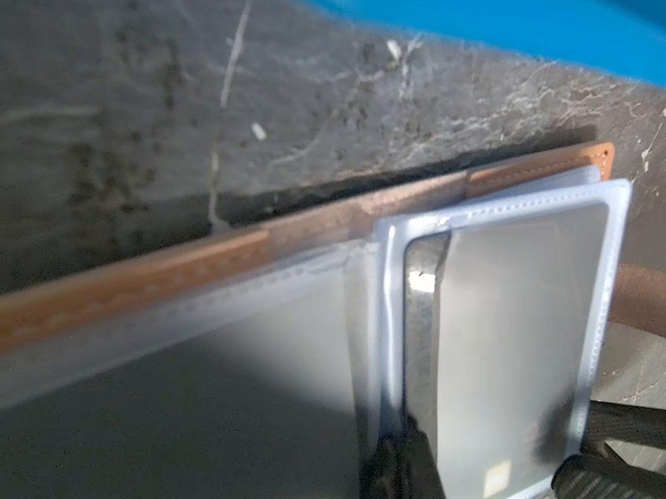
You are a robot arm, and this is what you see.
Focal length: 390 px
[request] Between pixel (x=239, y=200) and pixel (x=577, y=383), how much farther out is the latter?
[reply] Approximately 4.2 cm.
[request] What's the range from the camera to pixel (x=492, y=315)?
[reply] Approximately 8.6 cm.
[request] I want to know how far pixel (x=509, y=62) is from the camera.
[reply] Approximately 7.9 cm.
